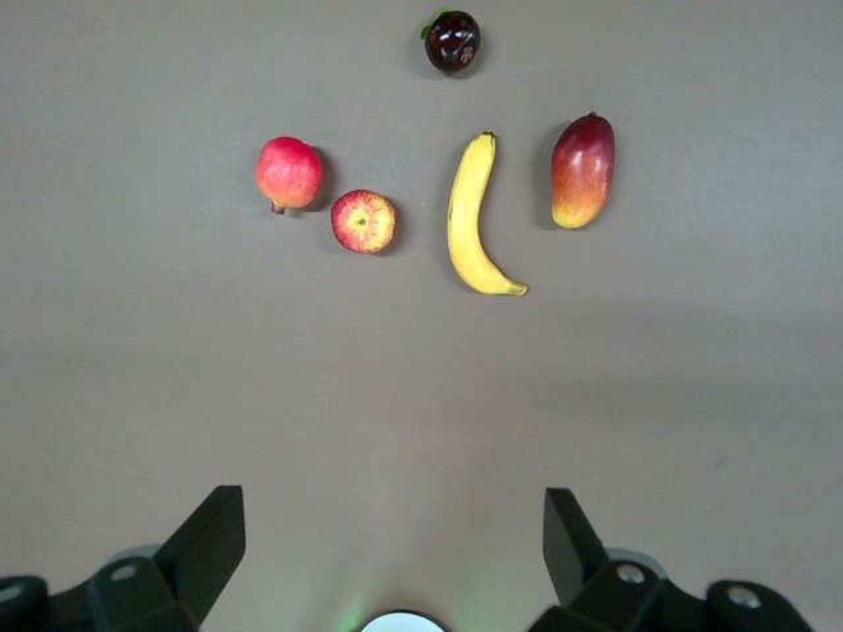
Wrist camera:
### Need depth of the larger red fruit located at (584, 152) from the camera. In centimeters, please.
around 54.0cm

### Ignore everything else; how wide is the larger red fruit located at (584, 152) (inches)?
around 2.5in

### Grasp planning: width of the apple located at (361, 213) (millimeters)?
around 71mm

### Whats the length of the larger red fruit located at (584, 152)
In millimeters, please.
around 115mm

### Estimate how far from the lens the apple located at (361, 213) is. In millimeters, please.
around 569mm

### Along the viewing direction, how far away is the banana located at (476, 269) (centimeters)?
around 59.6cm

